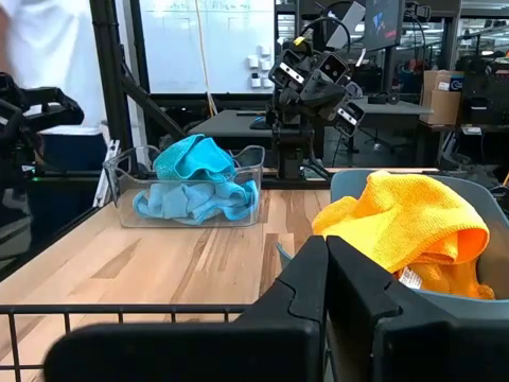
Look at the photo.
> When the orange-yellow towel @ (x=413, y=224) is dragged toward the photo's centre, which side of it trails, right or left?
Right.
> Of the right or left border of the picture, which does the orange-yellow towel @ (x=413, y=224) sit nearer to?
Right.
